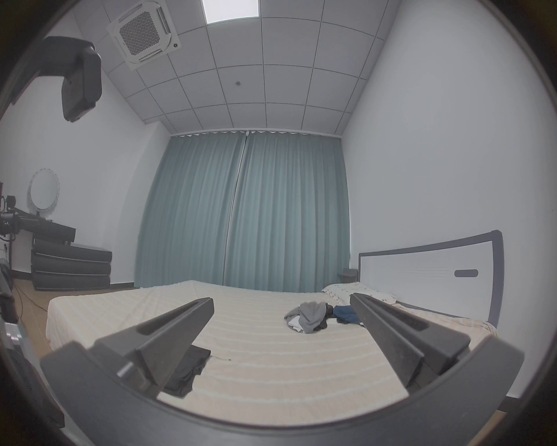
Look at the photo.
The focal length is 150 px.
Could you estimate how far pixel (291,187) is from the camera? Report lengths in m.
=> 2.158
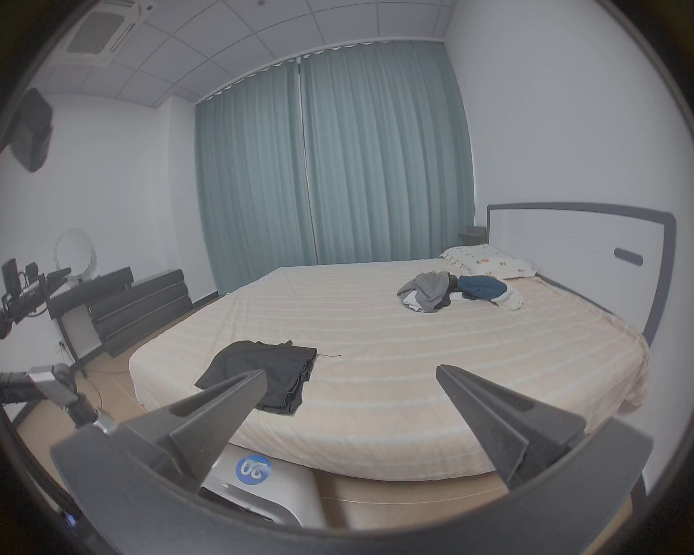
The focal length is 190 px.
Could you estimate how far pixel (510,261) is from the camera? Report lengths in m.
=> 0.901
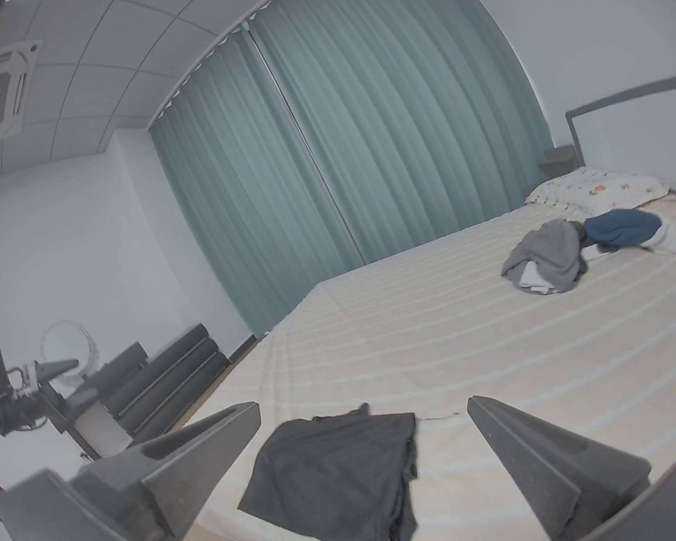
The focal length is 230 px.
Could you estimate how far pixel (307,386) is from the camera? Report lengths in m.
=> 0.566
